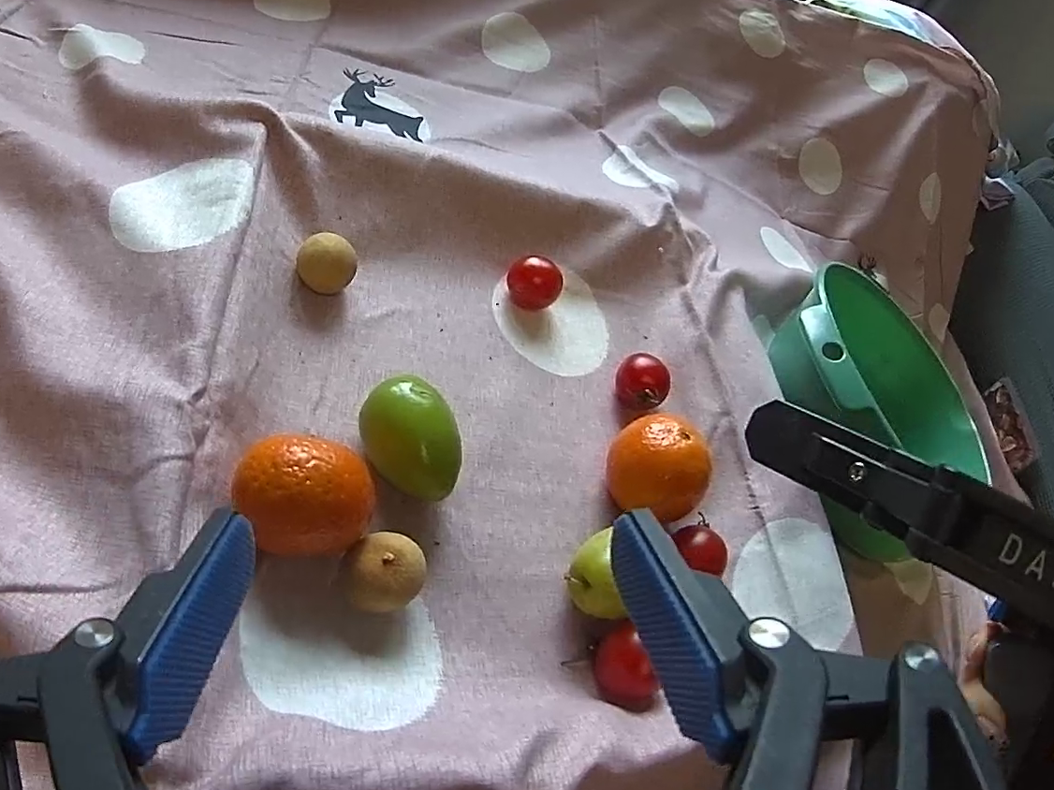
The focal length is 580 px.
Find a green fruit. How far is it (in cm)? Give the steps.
Pixel: (410, 433)
Endpoints: (382, 381), (441, 499)
Size in the image = √((441 - 382)² + (499 - 381)²) = 132 px
Physical size ≈ 4.5 cm
Depth = focal length × physical size / size in the image = 580 × 4.5 / 132 = 19.8 cm
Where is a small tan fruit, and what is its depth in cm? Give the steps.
Pixel: (384, 568)
Endpoints: (340, 572), (426, 572)
Size in the image = 426 - 340 = 86 px
Physical size ≈ 2.6 cm
Depth = focal length × physical size / size in the image = 580 × 2.6 / 86 = 17.5 cm
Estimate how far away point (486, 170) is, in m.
0.298
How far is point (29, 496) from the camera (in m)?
0.143
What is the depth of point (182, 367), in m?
0.169
